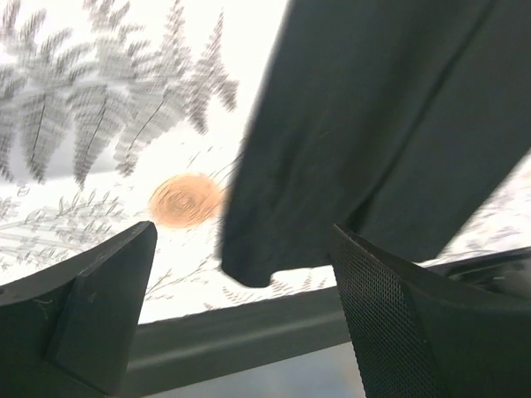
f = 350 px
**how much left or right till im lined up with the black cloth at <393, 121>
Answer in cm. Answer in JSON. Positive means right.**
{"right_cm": 9.1}

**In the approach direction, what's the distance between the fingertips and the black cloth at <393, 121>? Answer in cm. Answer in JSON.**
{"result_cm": 8.1}

